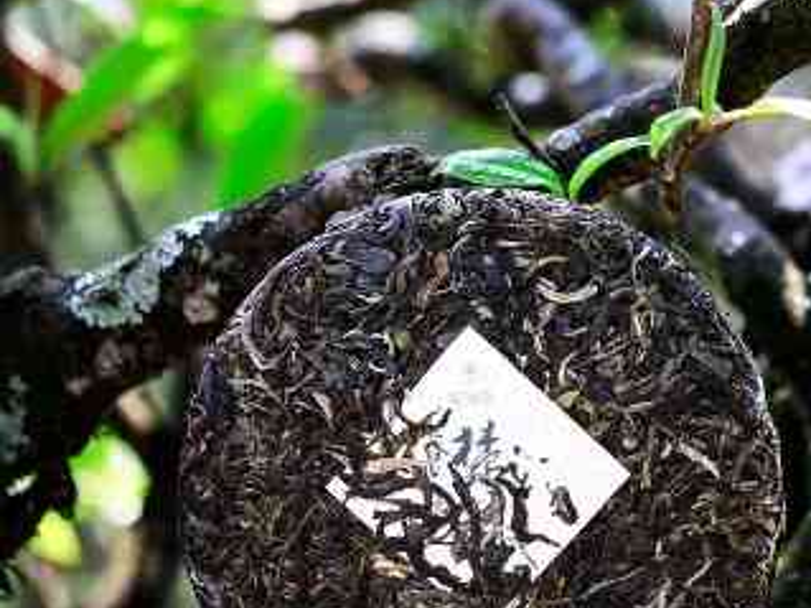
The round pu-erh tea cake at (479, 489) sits 96.9 centimetres from the camera.
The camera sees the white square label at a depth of 97.2 centimetres.
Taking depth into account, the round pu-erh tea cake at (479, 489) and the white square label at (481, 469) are 0.7 centimetres apart.
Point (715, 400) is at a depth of 99.3 centimetres.
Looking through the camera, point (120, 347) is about 115.1 centimetres away.
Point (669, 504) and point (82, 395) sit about 29.1 centimetres from each other.
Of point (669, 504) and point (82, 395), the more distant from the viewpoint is point (82, 395).
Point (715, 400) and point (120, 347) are 27.1 centimetres apart.
